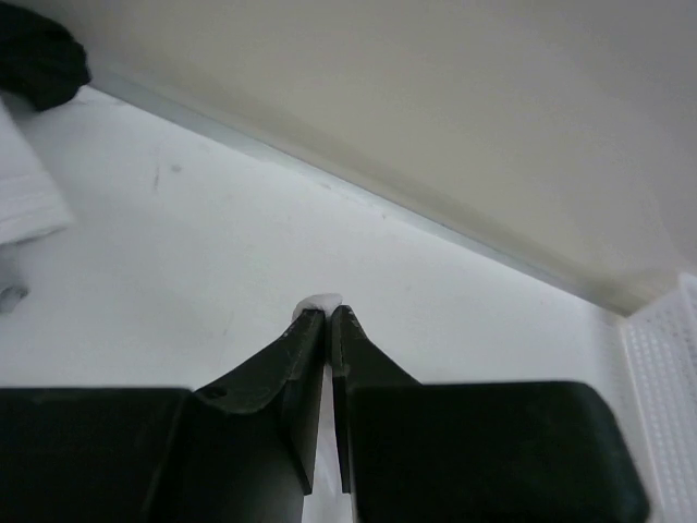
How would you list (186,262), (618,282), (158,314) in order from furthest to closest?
(618,282) → (186,262) → (158,314)

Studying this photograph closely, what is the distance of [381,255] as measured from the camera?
0.451 meters

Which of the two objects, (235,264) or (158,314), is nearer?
(158,314)

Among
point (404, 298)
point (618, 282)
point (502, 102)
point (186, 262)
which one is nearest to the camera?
point (186, 262)

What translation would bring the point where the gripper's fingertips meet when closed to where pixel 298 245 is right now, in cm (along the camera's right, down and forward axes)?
(-3.4, -3.7, 25.2)

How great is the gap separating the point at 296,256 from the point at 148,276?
130 mm

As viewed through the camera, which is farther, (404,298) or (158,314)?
(404,298)

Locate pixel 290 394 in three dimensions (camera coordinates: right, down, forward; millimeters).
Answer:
(-10, 25, 82)

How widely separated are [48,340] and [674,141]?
53.9 cm

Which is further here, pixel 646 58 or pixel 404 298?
pixel 404 298

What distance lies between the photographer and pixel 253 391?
0.076 m

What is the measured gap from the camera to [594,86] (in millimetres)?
349

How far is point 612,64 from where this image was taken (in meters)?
0.332

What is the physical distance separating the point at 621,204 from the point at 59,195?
0.542 meters

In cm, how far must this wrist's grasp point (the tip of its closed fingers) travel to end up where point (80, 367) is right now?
21.5

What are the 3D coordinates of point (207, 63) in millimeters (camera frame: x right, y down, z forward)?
(-117, -179, 370)

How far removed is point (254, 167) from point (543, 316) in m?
0.410

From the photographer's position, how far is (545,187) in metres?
0.462

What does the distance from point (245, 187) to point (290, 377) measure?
33.6cm

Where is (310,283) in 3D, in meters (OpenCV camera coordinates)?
(-0.027, 0.015, 0.392)

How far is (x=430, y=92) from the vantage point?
0.371 m

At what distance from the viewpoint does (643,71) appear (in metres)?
0.334

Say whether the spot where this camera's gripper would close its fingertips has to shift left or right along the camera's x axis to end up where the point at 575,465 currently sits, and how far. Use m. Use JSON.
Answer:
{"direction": "right", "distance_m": 0.021}

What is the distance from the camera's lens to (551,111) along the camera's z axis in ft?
1.232

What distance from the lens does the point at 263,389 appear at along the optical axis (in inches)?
3.04

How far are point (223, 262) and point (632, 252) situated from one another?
51.8cm

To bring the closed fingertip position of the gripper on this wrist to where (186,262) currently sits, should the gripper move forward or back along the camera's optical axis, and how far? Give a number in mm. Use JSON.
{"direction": "forward", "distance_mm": 192}
